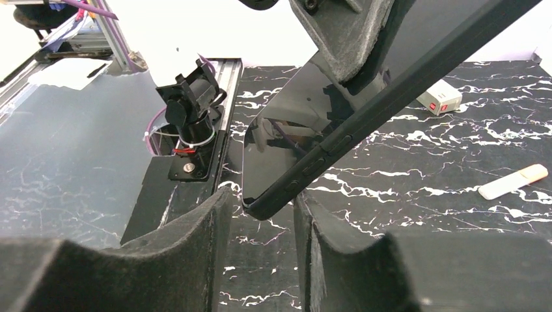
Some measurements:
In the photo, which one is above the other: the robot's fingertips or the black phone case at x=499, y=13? The black phone case at x=499, y=13.
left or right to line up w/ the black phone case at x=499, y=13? Right.
